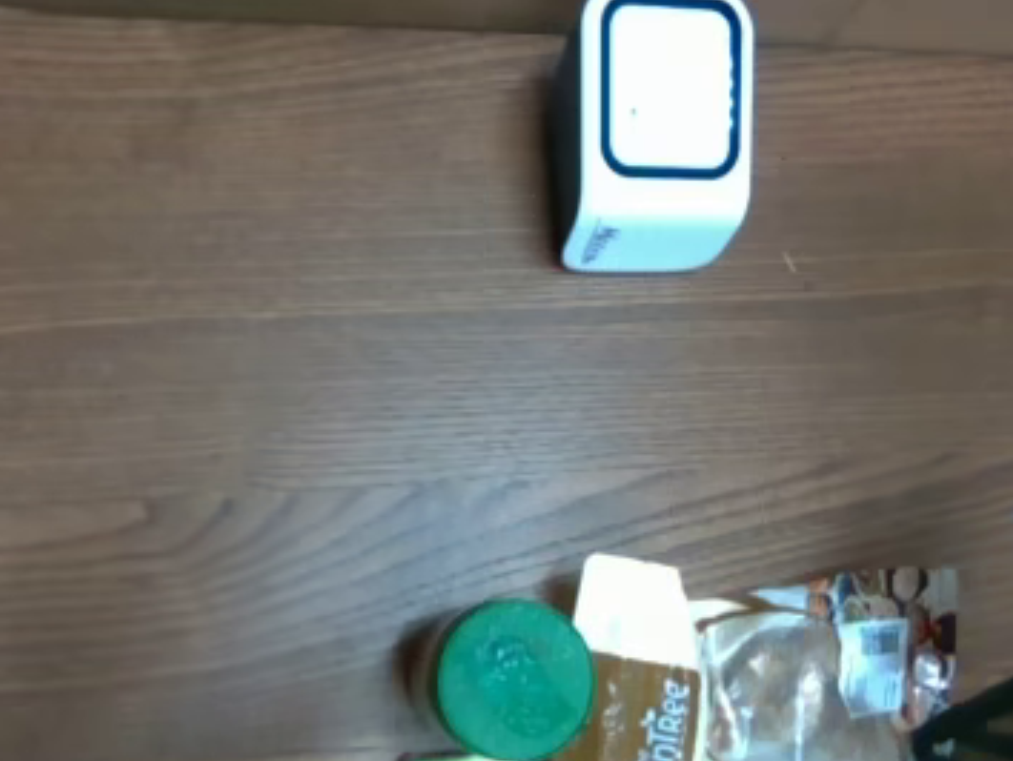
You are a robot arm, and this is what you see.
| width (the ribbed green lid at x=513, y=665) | 66 mm |
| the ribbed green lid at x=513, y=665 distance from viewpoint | 377 mm |
